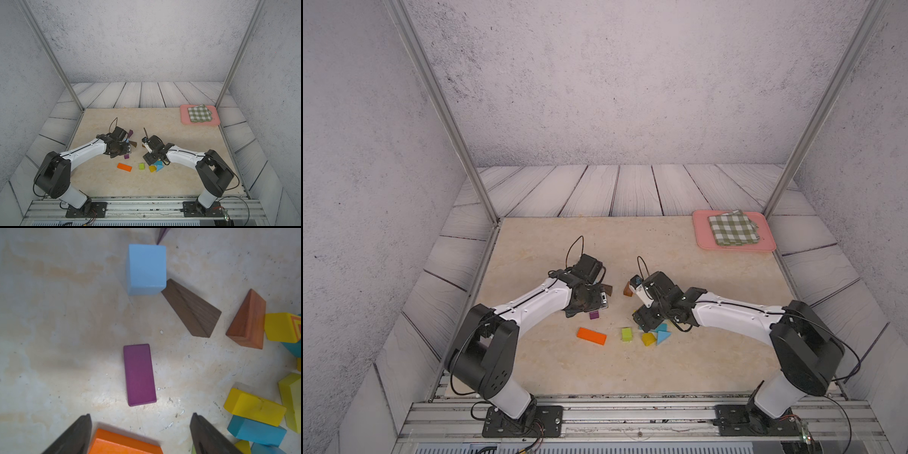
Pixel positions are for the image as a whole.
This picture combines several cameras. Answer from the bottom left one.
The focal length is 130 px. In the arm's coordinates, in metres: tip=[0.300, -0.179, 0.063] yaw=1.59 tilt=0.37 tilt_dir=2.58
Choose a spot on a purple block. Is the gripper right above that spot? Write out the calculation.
Purple block: at (139, 374)
Going straight down, the gripper lands at: (130, 395)
Gap right in the image ≈ 0.010 m
Gap up in the image ≈ 0.018 m
Image right, in the arm's axes = (cos(yaw), sin(yaw)) = (cos(1.59), sin(1.59)) = (-0.019, 1.000)
Image up, in the arm's axes = (-sin(yaw), cos(yaw)) = (-1.000, -0.019)
Move = gap right * image right + gap up * image up = 0.010 * (-0.019, 1.000) + 0.018 * (-1.000, -0.019) = (-0.018, 0.010) m
New position = tip + move = (0.300, -0.179) + (-0.018, 0.010) = (0.282, -0.169) m
Distance to move = sqrt((-0.018)^2 + 0.010^2) = 0.021 m
Lined up (within 0.02 m)? 0.021 >= 0.02, so no
